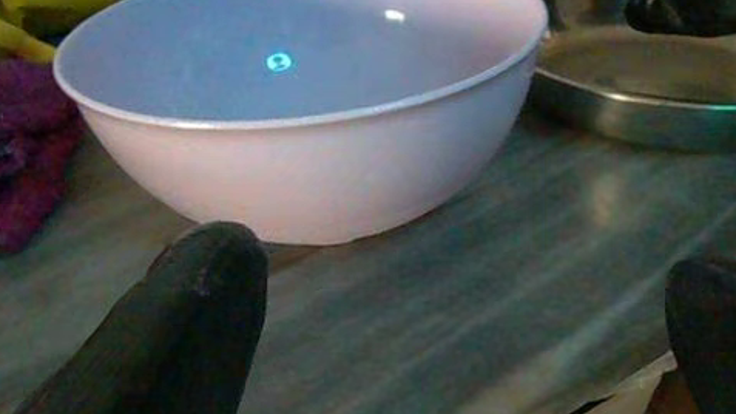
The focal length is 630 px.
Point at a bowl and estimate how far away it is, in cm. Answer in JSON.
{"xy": [312, 90], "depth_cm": 23.9}
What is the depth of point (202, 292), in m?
0.075
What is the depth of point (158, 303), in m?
0.072
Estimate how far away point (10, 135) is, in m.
0.220
